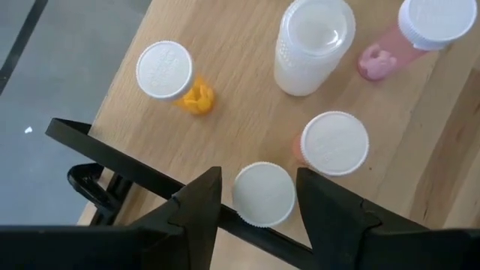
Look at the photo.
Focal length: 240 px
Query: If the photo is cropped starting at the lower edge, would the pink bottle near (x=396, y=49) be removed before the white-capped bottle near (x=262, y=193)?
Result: No.
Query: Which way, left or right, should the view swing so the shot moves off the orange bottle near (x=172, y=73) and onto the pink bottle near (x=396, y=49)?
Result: Right.
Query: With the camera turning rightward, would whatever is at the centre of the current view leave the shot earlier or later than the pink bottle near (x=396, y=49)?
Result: Earlier.
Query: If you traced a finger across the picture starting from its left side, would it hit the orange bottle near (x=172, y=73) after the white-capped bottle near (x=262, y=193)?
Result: No.
